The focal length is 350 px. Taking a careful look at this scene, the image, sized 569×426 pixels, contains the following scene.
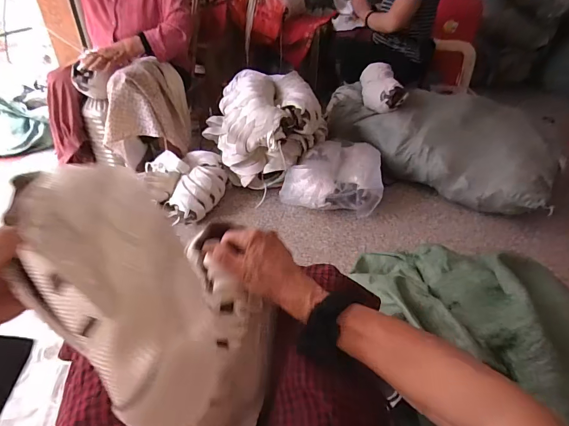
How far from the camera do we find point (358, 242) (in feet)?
3.830

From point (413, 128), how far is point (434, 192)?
0.260 m

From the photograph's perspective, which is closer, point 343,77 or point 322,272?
point 322,272

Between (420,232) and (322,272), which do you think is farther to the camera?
(420,232)

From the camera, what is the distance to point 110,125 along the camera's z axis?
1.214m

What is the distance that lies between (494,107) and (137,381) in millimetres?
1521

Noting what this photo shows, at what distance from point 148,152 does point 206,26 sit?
0.652 m

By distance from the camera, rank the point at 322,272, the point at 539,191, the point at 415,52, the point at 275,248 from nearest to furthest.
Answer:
the point at 275,248, the point at 322,272, the point at 539,191, the point at 415,52

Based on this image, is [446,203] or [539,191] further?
[446,203]

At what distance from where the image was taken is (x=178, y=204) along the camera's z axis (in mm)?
1208

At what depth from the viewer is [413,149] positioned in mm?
1313

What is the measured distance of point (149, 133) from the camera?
127.7 centimetres

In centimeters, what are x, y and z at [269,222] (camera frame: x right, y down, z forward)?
(-5.2, 3.2, 126.5)

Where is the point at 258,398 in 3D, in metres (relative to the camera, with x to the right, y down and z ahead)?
(-0.032, 0.236, 0.450)

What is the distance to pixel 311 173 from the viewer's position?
4.048 ft

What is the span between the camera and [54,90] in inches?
48.73

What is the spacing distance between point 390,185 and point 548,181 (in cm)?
51.6

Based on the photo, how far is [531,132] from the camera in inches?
48.63

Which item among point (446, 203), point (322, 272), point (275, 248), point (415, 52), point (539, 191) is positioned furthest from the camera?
point (415, 52)

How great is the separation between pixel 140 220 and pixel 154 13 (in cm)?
127.7

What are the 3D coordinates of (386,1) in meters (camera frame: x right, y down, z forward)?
(0.468, -0.969, 1.611)

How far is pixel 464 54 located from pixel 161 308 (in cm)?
210.0

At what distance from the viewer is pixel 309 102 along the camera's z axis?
1226mm
